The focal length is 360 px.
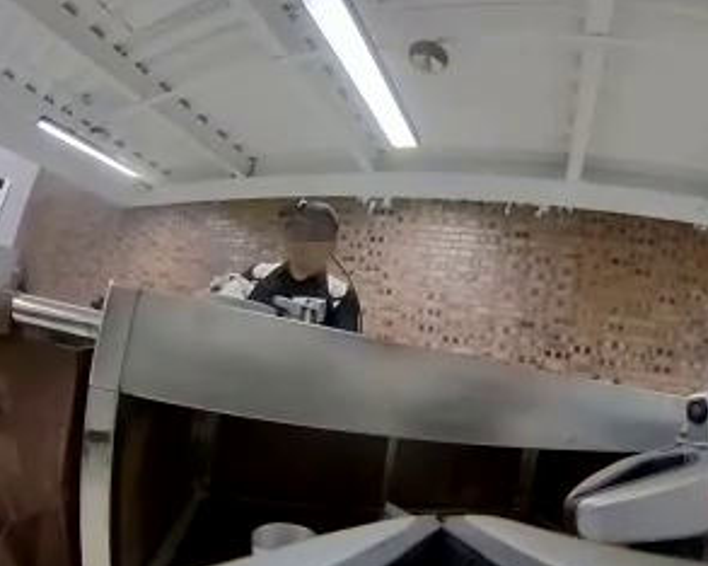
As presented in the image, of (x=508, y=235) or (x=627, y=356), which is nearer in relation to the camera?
(x=627, y=356)

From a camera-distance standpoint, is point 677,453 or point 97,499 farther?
point 97,499

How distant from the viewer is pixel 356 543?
8.5cm

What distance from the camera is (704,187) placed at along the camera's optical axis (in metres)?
1.844

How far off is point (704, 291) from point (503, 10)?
2.016 m

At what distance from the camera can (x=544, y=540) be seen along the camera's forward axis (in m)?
0.076

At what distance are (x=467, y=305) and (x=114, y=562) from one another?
89.21 inches

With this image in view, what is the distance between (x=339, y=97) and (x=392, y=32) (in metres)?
0.645

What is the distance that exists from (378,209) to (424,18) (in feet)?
4.469

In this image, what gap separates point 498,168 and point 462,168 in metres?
0.260

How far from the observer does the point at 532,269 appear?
2.195m

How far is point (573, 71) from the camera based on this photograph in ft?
5.223

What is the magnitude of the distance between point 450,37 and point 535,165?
113.6 centimetres

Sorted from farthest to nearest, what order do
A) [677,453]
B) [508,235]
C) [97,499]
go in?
[508,235], [97,499], [677,453]

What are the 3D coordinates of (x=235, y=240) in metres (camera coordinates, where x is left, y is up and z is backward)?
(0.977, 0.359, -3.029)

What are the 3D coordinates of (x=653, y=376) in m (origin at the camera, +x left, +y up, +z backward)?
(-1.800, -0.514, -1.708)

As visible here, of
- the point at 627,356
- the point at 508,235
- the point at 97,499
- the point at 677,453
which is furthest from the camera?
the point at 508,235

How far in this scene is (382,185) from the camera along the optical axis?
2.735 m

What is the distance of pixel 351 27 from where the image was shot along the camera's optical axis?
1.476 m

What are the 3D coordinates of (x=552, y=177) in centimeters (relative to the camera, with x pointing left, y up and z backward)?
(-135.0, 77.5, -231.0)

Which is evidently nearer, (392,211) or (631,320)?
(631,320)

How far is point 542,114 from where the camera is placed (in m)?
1.992

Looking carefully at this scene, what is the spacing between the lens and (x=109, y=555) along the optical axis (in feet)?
0.788
